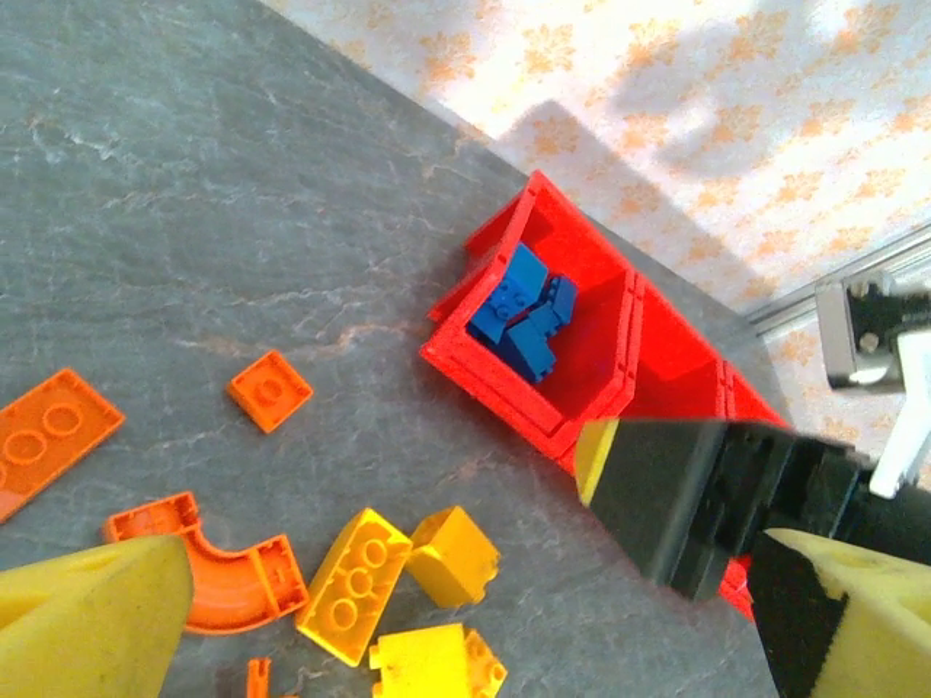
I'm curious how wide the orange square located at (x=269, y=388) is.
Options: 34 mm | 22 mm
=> 34 mm
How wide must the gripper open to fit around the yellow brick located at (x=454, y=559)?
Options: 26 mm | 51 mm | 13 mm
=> 51 mm
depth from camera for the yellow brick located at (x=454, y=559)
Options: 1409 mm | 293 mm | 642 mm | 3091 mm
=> 293 mm
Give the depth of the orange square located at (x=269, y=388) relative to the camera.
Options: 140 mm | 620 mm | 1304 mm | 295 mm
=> 295 mm
